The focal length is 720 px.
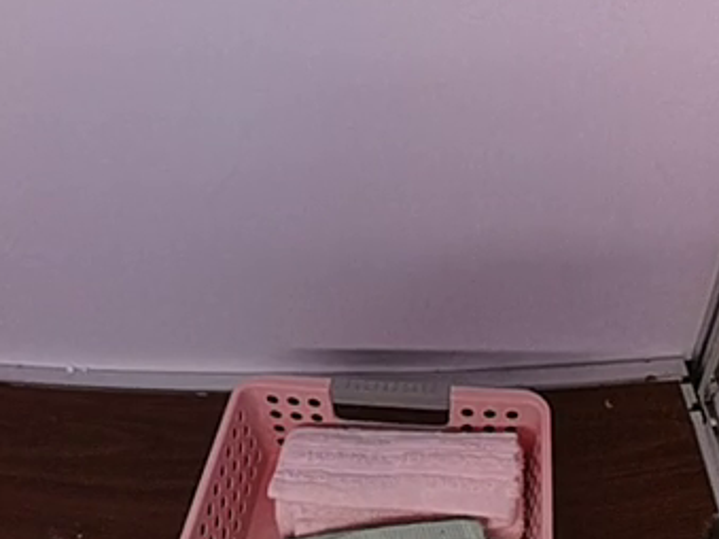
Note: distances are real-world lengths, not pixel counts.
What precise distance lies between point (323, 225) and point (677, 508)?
1.073 feet

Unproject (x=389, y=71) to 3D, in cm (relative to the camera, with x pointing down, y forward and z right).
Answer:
(-12.1, 43.0, 1.8)

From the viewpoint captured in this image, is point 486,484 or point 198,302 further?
point 198,302

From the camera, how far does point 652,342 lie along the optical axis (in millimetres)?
565

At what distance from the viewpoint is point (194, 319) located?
57.6 centimetres

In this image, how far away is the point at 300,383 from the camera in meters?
0.482

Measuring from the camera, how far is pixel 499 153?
462mm

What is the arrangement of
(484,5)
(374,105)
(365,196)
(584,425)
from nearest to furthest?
(484,5), (374,105), (365,196), (584,425)

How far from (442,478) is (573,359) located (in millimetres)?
205

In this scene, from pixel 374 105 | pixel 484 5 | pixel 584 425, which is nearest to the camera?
pixel 484 5

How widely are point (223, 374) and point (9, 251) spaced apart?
0.684ft

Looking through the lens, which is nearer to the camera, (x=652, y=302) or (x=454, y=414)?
(x=454, y=414)

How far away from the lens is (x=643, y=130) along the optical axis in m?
0.442

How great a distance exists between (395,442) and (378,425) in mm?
26

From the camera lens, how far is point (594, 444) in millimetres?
516

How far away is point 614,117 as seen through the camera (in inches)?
17.24

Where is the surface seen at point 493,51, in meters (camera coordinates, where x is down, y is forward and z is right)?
(-0.131, 0.417, 0.081)

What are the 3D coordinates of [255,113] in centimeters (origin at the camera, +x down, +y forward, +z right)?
(-10.0, 45.3, -6.7)

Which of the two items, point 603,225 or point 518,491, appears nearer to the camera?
point 518,491

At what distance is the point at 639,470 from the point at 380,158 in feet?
0.972

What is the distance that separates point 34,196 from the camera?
50.8cm

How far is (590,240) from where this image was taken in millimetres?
502

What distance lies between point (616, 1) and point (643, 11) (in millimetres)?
19
